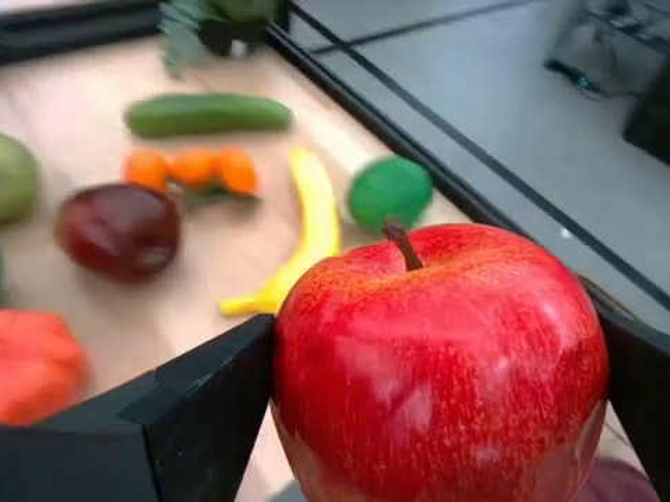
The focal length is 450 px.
(1) To slide the cucumber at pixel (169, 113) toward the centre of the photo, which side of it should you push on, left or right?
A: right B: left
Solution: B
(2) Ranking the objects by how close they appear to the image's bottom edge, closest first, does the dark red apple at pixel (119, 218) rank above the cucumber?
A: no B: yes
Solution: B
(3) To drag the dark red apple away from the centre of the photo, which way should it be pulled, left or right?
A: left B: right
Solution: A
(4) To set a cup down as far from the cucumber as possible, which side of the image should it go on, right or left?
A: right B: left
Solution: A
